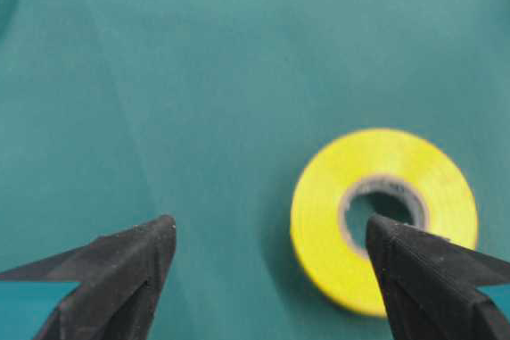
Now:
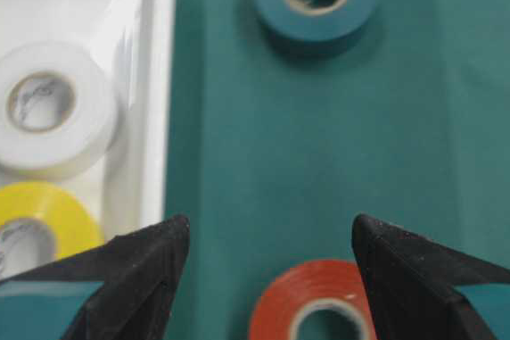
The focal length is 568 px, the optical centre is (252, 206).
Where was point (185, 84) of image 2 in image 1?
out of view
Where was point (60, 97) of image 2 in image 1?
out of view
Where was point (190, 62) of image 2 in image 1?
out of view
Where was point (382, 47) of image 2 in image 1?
[18, 15]
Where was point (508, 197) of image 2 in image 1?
[196, 144]
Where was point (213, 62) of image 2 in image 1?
out of view
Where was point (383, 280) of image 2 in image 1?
on the gripper
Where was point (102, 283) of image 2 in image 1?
on the gripper
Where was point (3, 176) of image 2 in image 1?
out of view
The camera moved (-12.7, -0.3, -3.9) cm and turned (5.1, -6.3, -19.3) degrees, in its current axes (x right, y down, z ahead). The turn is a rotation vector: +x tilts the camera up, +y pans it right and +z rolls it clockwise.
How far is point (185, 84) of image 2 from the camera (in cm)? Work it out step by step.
Match in image 1: out of view, so can't triangulate
Depth ≈ 33.2 cm
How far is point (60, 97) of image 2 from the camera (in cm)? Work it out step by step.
Match in image 1: out of view, so can't triangulate
Depth ≈ 32.7 cm
